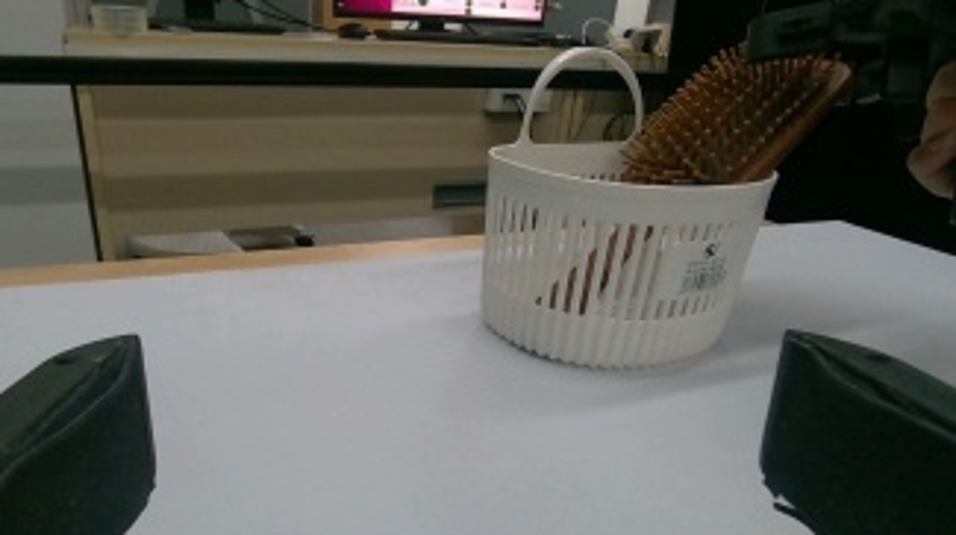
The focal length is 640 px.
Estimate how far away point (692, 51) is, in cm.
128.6
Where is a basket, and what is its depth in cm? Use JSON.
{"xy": [616, 257], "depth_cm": 30.7}
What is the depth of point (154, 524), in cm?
22.4
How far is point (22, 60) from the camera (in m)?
0.928
